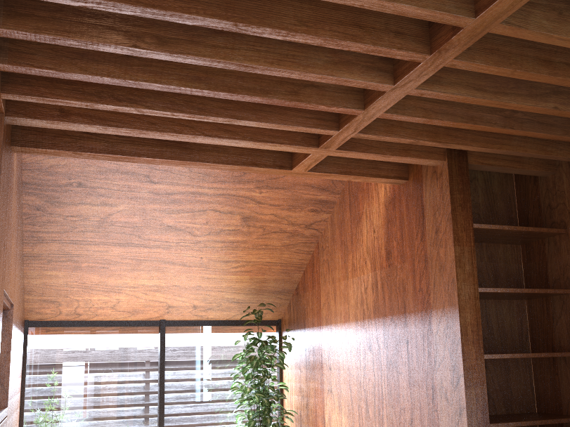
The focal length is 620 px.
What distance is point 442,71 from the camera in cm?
278

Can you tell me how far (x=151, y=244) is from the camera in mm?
5067

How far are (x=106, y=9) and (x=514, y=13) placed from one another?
140 cm

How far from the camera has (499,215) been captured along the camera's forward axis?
4250mm

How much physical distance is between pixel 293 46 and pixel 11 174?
179 centimetres

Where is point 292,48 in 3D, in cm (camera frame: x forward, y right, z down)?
(254, 3, -67)

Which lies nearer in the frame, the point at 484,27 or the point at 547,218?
the point at 484,27

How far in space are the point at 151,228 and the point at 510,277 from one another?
270 cm

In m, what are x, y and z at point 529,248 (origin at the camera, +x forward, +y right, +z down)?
(4.17, 1.65, 0.23)

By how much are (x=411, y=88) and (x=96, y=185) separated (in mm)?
2639

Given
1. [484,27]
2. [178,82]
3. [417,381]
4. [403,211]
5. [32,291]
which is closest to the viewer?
[484,27]

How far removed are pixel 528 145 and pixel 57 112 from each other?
101 inches

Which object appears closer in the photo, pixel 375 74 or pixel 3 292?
pixel 375 74

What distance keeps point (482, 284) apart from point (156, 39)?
2718mm

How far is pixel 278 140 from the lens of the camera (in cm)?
335

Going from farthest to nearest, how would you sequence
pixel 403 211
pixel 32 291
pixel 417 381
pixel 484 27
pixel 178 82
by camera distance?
pixel 32 291 → pixel 403 211 → pixel 417 381 → pixel 178 82 → pixel 484 27

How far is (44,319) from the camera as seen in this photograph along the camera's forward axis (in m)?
5.49

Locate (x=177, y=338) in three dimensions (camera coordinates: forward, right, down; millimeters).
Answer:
(5882, -1020, 1184)

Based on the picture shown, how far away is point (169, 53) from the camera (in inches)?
92.6

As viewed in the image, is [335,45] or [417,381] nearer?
[335,45]

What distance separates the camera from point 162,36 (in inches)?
92.8

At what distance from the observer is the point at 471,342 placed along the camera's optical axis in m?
3.46

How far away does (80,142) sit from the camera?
11.2 feet
